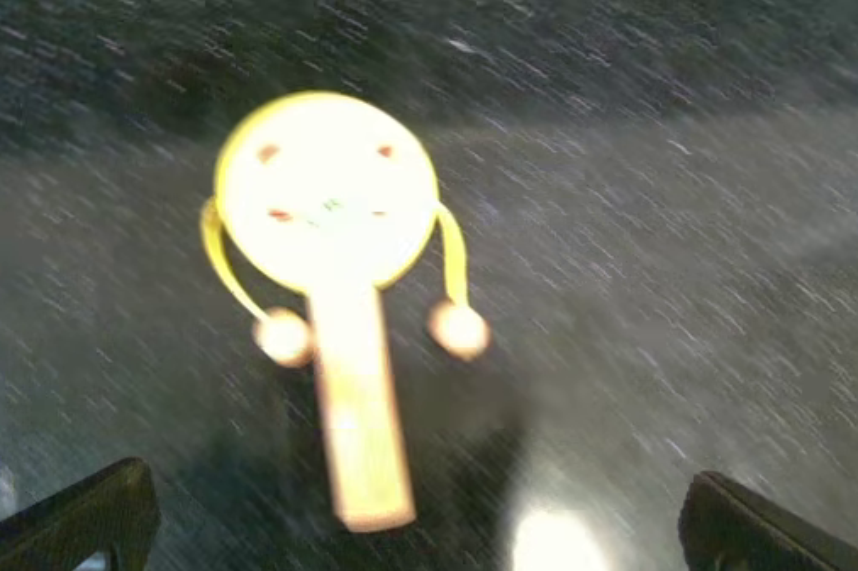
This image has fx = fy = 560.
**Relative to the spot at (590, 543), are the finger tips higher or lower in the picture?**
higher

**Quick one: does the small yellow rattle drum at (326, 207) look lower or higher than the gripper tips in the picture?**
higher

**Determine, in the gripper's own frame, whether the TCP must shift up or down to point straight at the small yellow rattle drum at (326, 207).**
up

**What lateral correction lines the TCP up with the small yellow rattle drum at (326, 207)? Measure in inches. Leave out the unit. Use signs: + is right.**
-0.9

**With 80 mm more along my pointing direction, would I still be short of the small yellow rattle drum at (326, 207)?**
no

